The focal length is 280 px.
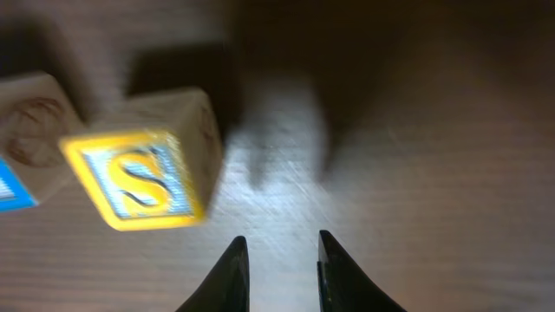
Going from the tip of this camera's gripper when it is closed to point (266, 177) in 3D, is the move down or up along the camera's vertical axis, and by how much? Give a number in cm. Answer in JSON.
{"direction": "up", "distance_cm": 2.6}

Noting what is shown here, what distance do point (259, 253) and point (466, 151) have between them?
3.65 inches

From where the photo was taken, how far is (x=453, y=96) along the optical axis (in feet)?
0.291

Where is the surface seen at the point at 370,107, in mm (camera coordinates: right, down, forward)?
(31, -16, 92)

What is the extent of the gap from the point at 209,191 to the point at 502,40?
9.6 centimetres

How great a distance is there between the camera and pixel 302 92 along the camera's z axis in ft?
0.295

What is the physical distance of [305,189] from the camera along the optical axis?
0.109 m

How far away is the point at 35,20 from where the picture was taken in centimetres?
8.1

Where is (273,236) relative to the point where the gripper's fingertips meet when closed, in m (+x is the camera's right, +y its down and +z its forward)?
(0.000, 0.001, 0.028)

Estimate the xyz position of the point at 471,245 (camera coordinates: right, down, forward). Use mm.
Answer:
(86, 40, 122)

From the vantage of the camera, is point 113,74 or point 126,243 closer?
point 113,74

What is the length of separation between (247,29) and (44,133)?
0.068 meters

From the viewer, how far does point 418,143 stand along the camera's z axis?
0.320 feet

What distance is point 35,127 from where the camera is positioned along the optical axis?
0.080 metres

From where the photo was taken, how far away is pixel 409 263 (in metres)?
0.129

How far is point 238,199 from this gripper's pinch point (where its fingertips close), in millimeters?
28

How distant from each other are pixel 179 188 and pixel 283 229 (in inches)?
2.35

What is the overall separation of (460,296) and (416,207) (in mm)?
69

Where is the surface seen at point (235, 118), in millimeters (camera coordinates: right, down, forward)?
(-13, -12, 95)

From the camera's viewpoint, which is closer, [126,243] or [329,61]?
[329,61]

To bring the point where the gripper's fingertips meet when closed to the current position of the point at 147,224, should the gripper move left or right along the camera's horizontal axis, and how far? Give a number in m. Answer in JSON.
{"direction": "left", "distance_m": 0.036}

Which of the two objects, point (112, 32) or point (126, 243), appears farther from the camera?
point (126, 243)

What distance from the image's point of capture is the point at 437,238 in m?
0.120

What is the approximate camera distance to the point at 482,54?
0.082 meters

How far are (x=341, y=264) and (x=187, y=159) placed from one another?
1.85 inches
